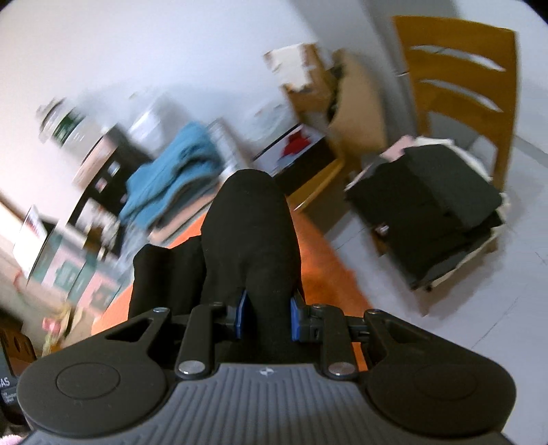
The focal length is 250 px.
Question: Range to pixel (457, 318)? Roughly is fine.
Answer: 76cm

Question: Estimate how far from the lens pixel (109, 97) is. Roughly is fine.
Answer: 92cm

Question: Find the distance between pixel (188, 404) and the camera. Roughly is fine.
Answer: 4cm

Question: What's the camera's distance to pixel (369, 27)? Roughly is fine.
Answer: 67cm

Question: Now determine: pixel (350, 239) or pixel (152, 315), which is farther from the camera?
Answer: Pixel (350, 239)

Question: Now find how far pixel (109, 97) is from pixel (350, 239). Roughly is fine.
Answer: 145cm

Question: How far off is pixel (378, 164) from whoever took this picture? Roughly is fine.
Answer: 71cm

